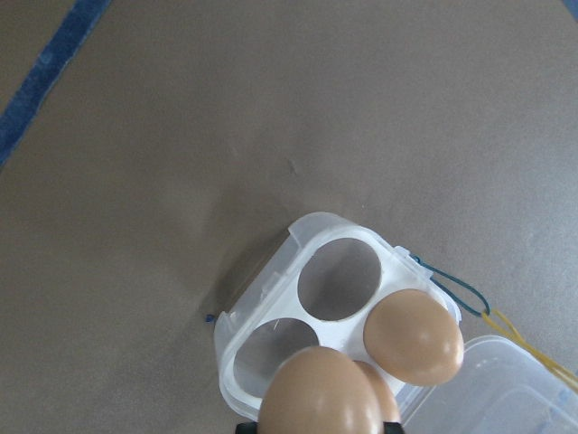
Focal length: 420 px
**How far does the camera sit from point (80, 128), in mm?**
171mm

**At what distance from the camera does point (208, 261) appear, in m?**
0.201m

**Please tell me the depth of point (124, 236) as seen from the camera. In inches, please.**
7.3in

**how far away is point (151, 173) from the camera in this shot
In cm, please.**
18.3cm

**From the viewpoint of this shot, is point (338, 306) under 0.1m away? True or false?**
False

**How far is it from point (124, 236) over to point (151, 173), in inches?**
1.2in

